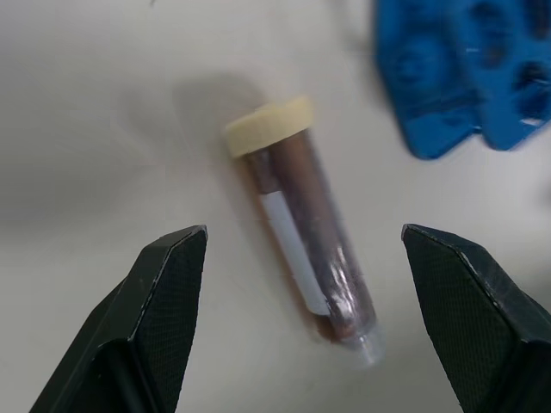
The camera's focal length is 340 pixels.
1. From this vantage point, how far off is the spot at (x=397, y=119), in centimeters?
The camera is 18.5 centimeters from the spot at (x=397, y=119).
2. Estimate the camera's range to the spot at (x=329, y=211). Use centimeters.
I'd estimate 15.2 centimeters.
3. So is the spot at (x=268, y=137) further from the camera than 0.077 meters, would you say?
yes
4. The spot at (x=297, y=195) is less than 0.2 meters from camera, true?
yes
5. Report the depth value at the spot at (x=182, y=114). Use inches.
About 5.4 inches.
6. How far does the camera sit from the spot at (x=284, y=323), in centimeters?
Approximately 16.4 centimeters.
